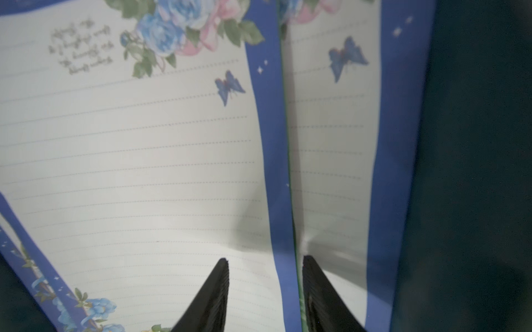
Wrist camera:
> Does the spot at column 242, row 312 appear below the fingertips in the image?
Yes.
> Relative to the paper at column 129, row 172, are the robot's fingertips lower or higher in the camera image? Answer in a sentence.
In the camera image, the robot's fingertips appear lower than the paper at column 129, row 172.
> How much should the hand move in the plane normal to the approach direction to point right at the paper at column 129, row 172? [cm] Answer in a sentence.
To line the gripper up with the paper at column 129, row 172 in its own frame, it should move 7 centimetres to the left and 4 centimetres up.
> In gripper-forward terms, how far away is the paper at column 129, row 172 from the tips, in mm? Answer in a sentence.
Only counting the approach direction, the paper at column 129, row 172 is forward of the fingertip plane by 21 millimetres.
